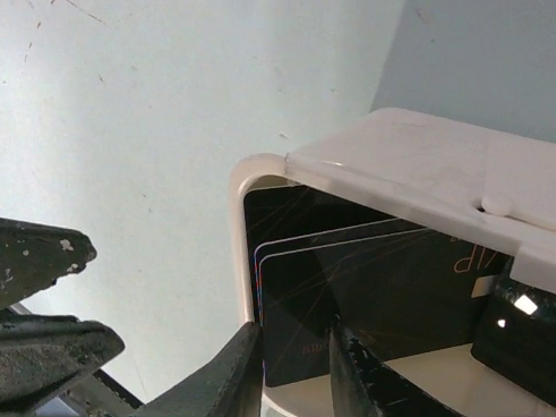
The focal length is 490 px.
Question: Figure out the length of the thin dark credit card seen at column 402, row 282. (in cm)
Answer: 7.4 centimeters.

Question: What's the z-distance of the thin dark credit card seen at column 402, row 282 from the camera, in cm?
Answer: 14.6 centimeters.

